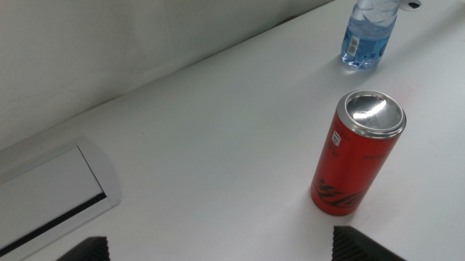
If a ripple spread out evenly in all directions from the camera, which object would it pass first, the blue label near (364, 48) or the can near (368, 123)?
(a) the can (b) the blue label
a
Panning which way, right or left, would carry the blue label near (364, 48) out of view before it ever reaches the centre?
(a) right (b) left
b
